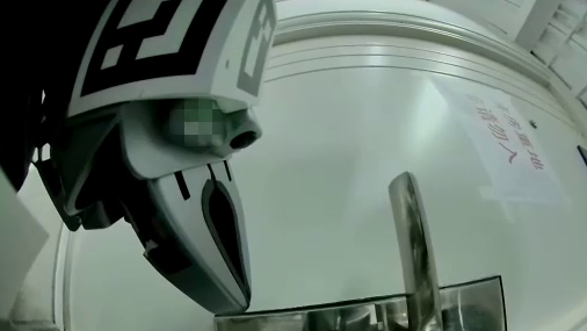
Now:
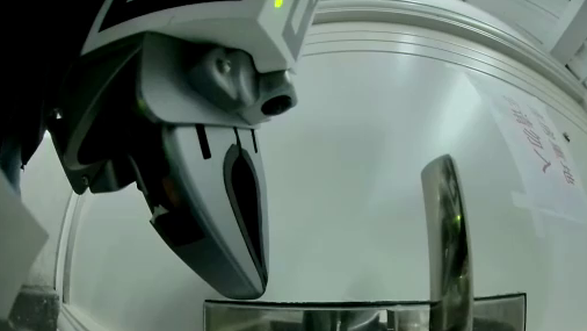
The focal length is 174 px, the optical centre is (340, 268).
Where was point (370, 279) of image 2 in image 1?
[358, 279]
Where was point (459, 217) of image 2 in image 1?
[420, 224]
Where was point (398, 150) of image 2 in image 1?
[371, 163]
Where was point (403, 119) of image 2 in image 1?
[373, 132]
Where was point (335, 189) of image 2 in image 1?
[320, 205]
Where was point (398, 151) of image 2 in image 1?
[371, 164]
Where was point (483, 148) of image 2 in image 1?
[448, 150]
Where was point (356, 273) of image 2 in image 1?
[346, 276]
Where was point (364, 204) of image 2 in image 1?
[346, 216]
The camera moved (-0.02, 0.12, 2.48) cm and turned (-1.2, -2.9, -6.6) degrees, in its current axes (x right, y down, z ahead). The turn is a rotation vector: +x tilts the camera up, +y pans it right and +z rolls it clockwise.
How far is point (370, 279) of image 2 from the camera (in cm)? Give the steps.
Same point in image 1: (358, 279)
Lens distortion: small
Corrected for the turn = (358, 279) rotated by (1.2, 2.9, 6.6) degrees = (366, 278)
Shift in x = 366 - 370 = -4 px, too small to triangulate
Depth ≈ 14.9 cm
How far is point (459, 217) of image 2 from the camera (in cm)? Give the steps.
Same point in image 1: (420, 224)
Lens distortion: too large to triangulate
Depth ≈ 7.7 cm
